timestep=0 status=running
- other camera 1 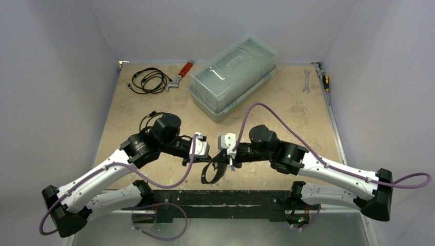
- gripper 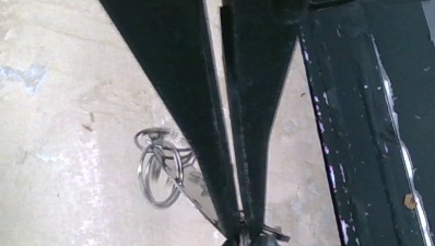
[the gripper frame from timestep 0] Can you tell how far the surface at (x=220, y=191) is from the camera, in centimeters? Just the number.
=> 13
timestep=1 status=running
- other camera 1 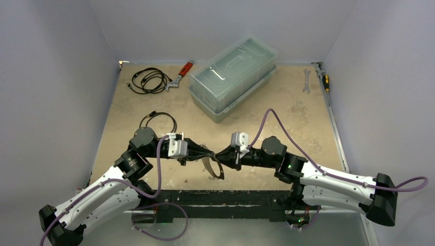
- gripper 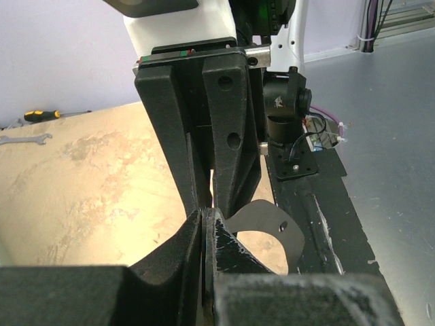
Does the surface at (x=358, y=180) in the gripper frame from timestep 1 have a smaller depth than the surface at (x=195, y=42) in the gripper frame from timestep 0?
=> nope
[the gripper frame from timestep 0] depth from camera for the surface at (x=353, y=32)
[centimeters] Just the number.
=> 41
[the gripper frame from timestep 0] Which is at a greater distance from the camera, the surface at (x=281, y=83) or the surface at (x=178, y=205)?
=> surface at (x=178, y=205)
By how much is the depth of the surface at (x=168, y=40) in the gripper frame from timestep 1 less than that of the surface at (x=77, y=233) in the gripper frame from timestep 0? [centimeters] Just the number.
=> 23
